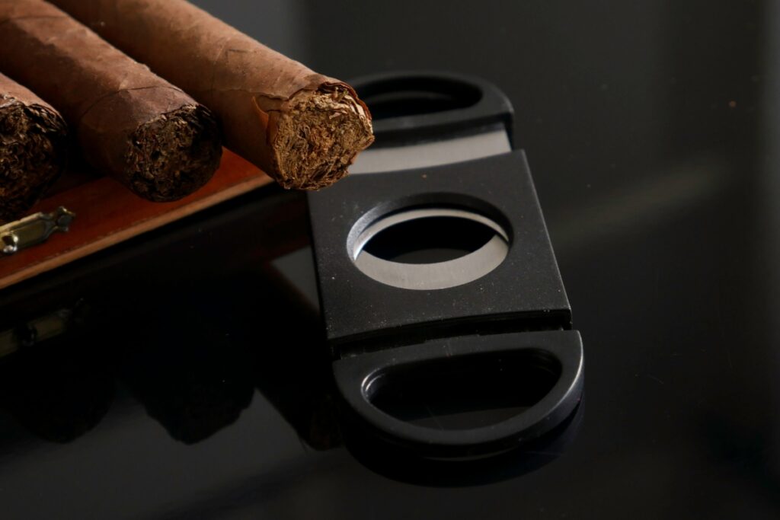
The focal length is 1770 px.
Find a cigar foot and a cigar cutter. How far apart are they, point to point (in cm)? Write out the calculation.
Cigar foot: pixel (319, 137), depth ≈ 29.5 cm
Cigar cutter: pixel (445, 276), depth ≈ 30.5 cm
Gap in the image plane ≈ 3.1 cm
Depth gap = 30.5 - 29.5 = 1.0 cm
Straight-line distance = √(gap in the image plane² + depth gap²) = √(3.1² + 1.0²) = 3.3 cm
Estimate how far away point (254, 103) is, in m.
0.299
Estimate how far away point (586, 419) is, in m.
0.285
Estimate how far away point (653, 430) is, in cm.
28.3
